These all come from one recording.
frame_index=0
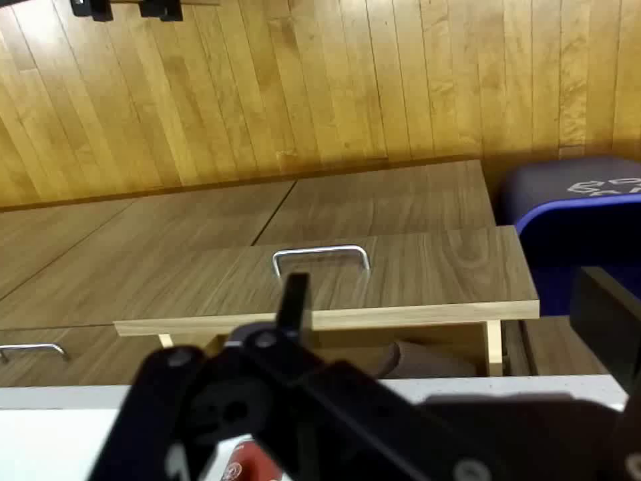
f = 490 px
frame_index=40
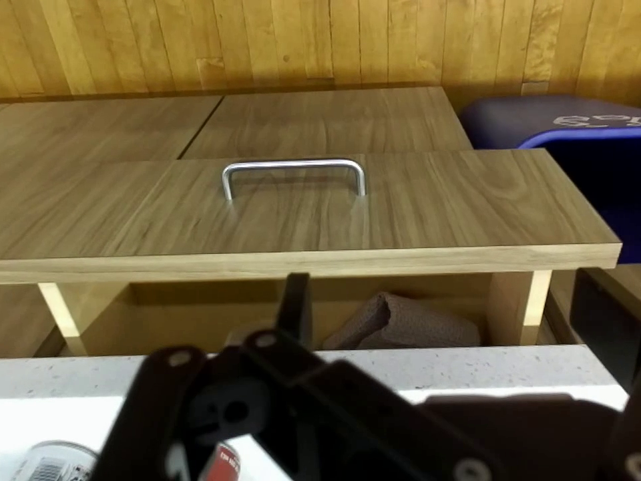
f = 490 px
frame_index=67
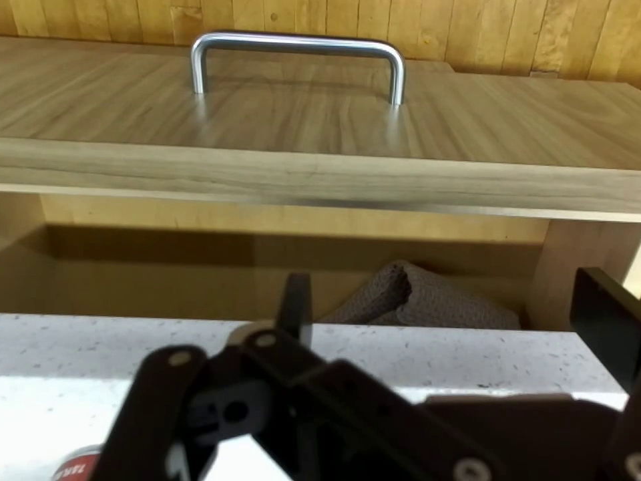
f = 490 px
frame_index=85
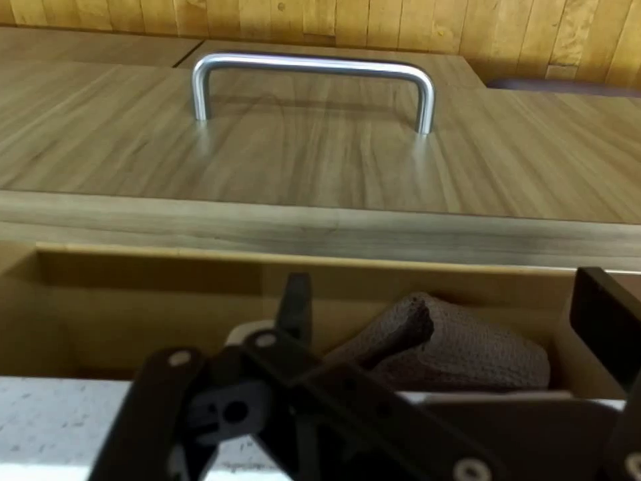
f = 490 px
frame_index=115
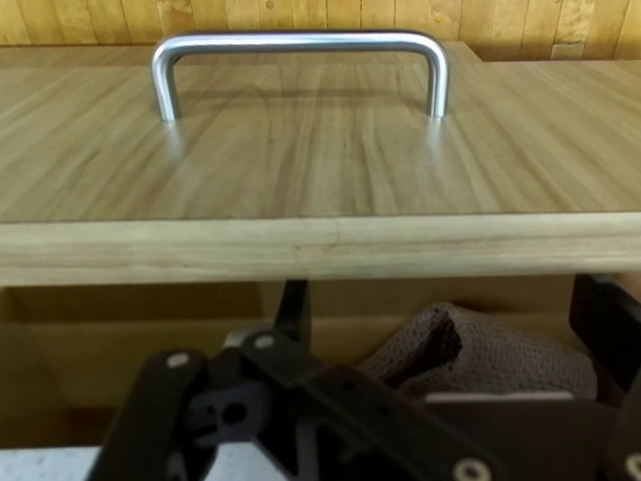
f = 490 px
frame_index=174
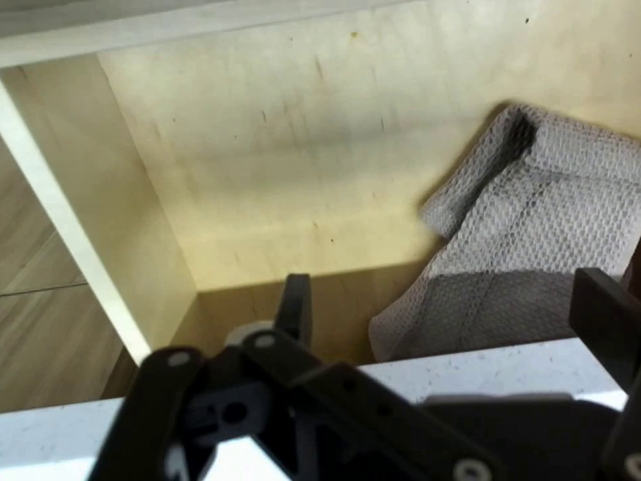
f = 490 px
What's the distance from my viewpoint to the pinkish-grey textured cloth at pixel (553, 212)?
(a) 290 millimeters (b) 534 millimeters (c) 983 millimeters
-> (a) 290 millimeters
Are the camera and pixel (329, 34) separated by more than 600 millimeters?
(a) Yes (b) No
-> (b) No
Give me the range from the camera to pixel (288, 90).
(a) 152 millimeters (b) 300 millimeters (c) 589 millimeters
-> (b) 300 millimeters
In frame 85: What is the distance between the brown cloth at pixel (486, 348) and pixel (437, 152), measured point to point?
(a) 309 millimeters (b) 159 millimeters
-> (b) 159 millimeters
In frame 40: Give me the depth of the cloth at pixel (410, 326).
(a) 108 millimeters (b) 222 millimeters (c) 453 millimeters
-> (c) 453 millimeters
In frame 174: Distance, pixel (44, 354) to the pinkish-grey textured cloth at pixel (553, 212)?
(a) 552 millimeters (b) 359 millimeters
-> (b) 359 millimeters
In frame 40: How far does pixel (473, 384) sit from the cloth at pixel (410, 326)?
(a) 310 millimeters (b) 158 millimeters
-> (b) 158 millimeters
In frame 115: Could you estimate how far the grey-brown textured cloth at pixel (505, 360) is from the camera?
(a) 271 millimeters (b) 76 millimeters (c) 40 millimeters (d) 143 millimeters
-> (a) 271 millimeters
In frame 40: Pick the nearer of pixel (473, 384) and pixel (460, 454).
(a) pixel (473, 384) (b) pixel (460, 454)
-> (b) pixel (460, 454)
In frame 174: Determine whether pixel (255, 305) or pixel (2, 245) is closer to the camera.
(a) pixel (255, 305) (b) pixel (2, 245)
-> (a) pixel (255, 305)
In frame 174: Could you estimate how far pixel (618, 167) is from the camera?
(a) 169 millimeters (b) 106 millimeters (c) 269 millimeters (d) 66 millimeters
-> (c) 269 millimeters
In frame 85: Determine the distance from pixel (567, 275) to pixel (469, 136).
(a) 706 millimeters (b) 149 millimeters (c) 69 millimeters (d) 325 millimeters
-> (b) 149 millimeters
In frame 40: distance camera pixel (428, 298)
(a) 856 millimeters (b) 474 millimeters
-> (b) 474 millimeters
